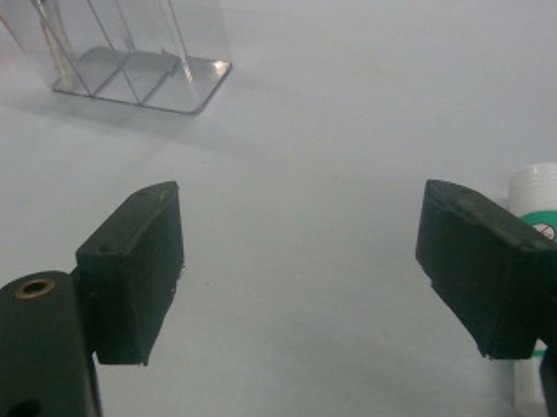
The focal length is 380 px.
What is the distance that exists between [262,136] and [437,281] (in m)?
0.148

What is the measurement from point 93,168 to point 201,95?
7.8 centimetres

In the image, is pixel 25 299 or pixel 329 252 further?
pixel 329 252

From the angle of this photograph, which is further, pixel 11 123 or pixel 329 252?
pixel 11 123

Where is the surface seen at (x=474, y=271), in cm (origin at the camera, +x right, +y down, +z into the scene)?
(4.2, 1.4, 8.2)

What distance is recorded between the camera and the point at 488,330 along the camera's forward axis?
0.078 meters

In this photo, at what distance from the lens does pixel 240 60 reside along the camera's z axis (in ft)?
0.886

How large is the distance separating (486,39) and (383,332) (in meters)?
0.218

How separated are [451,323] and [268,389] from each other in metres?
0.075

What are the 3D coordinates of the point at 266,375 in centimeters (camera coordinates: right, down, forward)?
(-0.5, 6.4, 14.4)

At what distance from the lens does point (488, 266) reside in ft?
0.254

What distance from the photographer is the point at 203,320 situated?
0.159 meters

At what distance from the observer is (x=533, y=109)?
21.2cm

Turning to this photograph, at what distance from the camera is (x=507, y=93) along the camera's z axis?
22.2cm

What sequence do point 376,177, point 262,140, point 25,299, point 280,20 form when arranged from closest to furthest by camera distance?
point 25,299, point 376,177, point 262,140, point 280,20

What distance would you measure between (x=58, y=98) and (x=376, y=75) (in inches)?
8.66

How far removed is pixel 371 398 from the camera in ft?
0.444

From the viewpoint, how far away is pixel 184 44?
206 millimetres

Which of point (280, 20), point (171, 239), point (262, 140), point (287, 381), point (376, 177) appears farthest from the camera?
point (280, 20)

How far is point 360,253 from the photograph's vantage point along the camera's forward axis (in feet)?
0.558

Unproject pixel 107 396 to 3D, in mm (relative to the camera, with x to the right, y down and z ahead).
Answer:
(-66, 73, 144)

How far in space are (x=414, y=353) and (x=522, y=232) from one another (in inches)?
3.34
